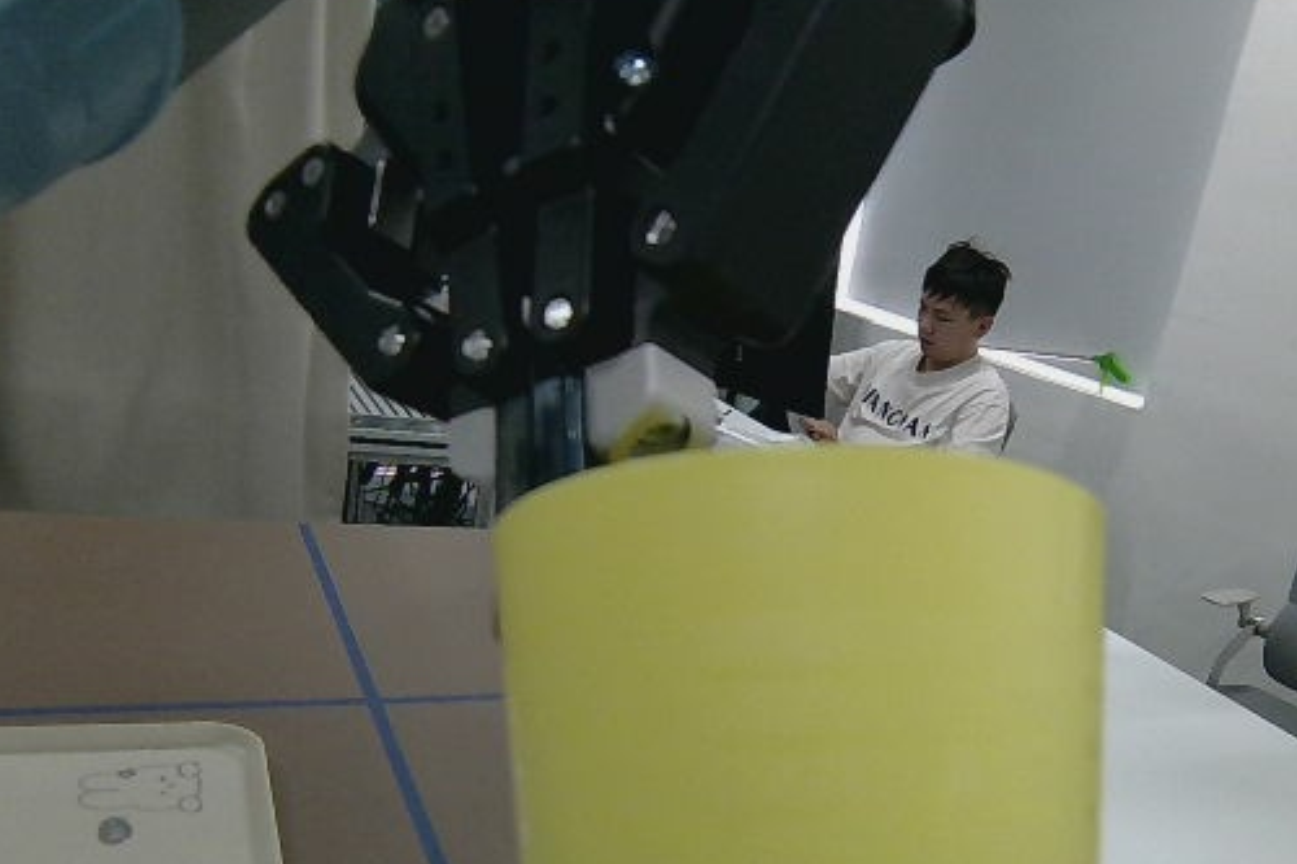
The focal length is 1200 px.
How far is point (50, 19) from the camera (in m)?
0.235
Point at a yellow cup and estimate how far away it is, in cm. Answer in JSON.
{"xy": [800, 673], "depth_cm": 12.7}
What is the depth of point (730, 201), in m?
0.178
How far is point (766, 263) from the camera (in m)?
0.186
